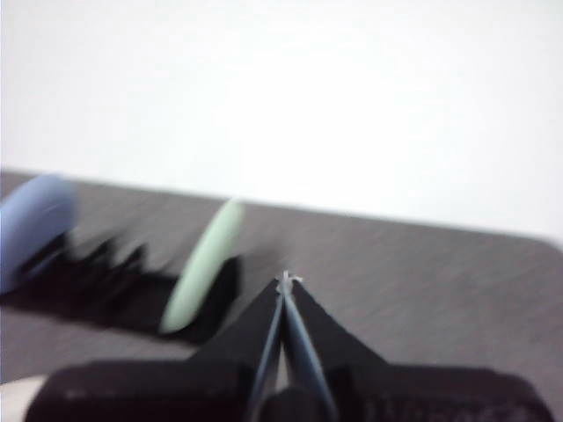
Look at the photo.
**the depth at pixel (105, 314) (cm)?**
It's about 57.0 centimetres away.

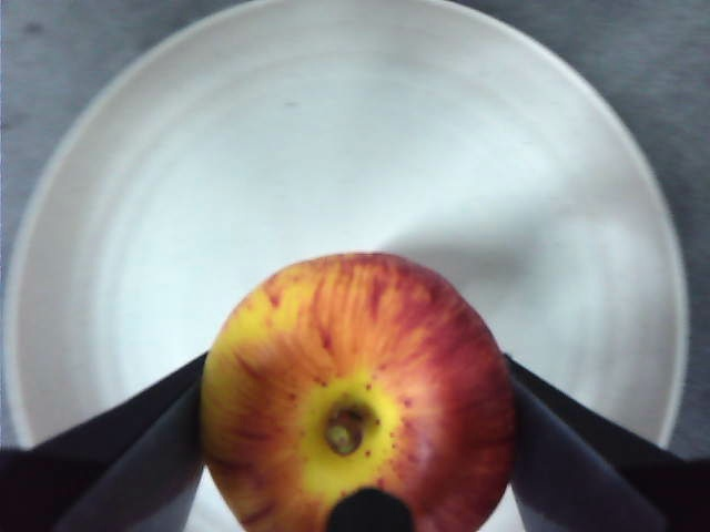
**the depth at pixel (530, 145) (cm)?**
It's about 15.5 centimetres away.

